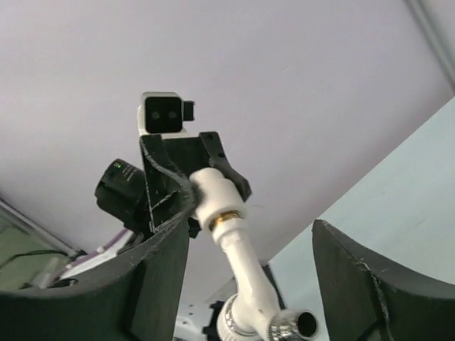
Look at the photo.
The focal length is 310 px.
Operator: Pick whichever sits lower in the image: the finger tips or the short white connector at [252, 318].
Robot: the short white connector at [252, 318]
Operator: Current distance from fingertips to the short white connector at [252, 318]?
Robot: 7.1 centimetres
